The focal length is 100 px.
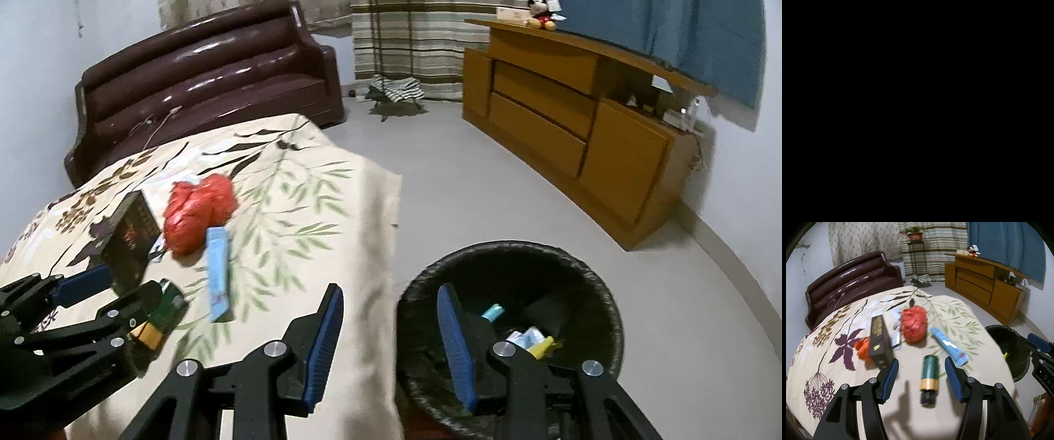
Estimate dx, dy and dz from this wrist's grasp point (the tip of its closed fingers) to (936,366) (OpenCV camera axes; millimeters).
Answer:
(20, 10, 7)

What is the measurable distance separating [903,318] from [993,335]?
388mm

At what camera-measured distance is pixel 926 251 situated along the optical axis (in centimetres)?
155.5

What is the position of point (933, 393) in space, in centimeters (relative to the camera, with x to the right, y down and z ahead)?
(1.4, 7.4, 11.3)

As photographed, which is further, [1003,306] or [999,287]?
[1003,306]

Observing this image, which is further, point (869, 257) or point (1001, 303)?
point (869, 257)

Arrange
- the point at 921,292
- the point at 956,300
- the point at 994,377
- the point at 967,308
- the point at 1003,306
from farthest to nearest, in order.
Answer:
the point at 1003,306
the point at 921,292
the point at 956,300
the point at 967,308
the point at 994,377

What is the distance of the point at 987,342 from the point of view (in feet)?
0.556

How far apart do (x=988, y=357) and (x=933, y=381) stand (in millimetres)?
107

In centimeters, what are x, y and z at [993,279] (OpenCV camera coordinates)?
(81.9, -63.5, 83.2)

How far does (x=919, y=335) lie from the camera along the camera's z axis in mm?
171

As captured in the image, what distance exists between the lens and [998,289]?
0.839 metres

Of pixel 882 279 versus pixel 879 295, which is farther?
pixel 882 279

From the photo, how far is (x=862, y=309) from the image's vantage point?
0.336m

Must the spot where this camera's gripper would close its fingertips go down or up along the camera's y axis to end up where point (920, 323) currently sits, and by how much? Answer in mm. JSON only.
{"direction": "up", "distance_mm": 55}

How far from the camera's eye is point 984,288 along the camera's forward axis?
3.391 ft

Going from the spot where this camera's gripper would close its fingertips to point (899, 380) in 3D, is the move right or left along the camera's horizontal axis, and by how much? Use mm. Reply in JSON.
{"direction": "left", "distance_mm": 33}

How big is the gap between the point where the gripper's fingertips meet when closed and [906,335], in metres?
0.064

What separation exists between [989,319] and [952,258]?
143.4 cm

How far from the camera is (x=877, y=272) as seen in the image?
162.5 centimetres

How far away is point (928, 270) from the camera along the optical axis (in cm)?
183.8

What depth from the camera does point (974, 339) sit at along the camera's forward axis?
178 mm

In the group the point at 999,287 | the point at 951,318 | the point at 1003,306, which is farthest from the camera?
the point at 1003,306

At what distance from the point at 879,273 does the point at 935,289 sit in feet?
3.815

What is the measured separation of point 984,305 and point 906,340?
1.377m

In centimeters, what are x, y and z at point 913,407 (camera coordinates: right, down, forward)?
(-1.1, 9.8, 11.3)

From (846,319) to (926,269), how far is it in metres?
2.024
